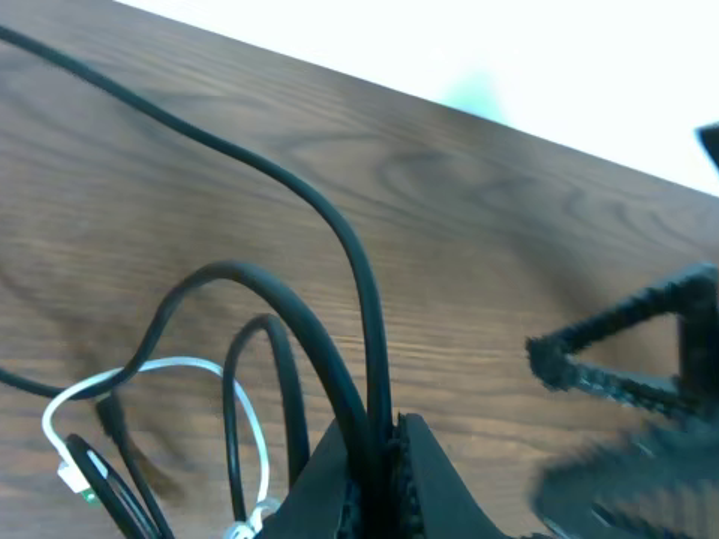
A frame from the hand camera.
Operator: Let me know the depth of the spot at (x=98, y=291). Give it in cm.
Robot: 29.9
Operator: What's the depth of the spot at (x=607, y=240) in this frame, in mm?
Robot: 550
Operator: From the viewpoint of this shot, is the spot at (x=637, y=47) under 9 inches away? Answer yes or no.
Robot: no
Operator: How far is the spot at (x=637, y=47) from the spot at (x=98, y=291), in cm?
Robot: 49.8
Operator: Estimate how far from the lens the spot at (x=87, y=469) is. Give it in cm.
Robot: 25.7
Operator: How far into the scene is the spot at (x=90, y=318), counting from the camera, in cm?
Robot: 29.2
